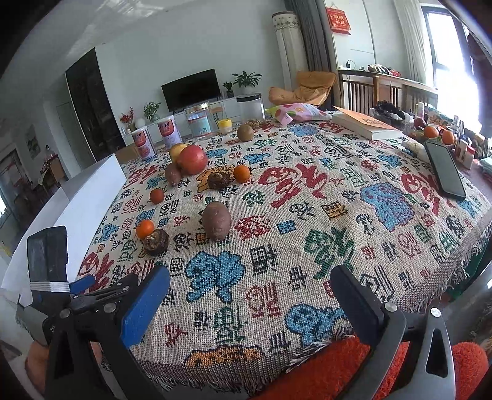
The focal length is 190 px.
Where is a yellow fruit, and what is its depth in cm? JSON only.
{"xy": [176, 149], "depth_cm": 42.0}
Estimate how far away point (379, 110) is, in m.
0.649
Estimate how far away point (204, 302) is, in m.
0.181
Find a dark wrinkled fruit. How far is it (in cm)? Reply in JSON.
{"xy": [217, 181], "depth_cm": 33.3}
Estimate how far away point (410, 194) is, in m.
0.233
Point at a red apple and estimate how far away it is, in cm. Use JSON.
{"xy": [192, 160], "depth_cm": 37.8}
